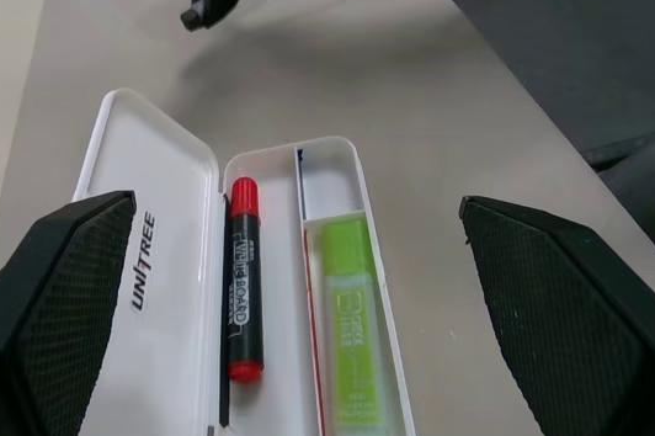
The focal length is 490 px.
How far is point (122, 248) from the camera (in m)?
0.094
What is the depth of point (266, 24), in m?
0.419
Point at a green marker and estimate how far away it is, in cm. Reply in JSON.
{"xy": [347, 260], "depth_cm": 25.1}
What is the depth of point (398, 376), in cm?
20.7
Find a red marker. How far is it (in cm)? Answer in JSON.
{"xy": [246, 359], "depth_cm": 22.3}
